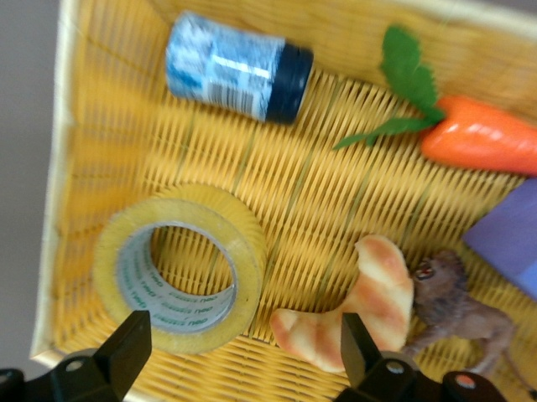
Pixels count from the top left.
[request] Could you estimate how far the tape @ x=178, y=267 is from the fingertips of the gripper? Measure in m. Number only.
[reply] 0.124
